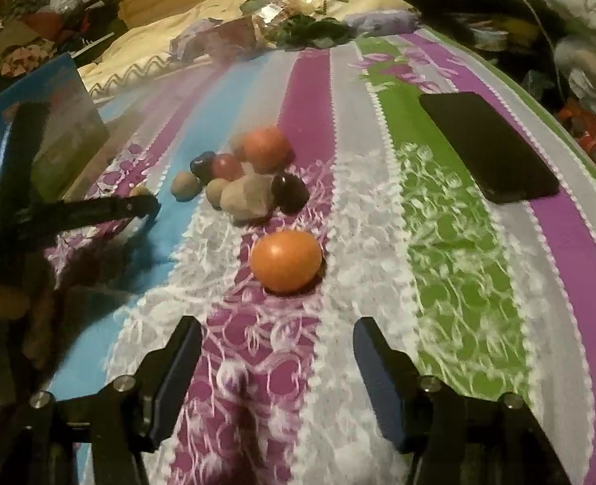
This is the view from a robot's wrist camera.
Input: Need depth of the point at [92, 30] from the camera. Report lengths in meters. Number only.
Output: 1.144
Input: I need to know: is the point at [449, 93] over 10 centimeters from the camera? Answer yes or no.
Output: Yes.
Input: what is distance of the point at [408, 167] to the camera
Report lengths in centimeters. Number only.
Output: 21.4
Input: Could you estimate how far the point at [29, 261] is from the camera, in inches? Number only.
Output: 5.8
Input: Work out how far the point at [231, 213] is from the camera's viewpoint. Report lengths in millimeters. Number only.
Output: 214
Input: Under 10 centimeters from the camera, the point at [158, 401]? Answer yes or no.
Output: Yes.
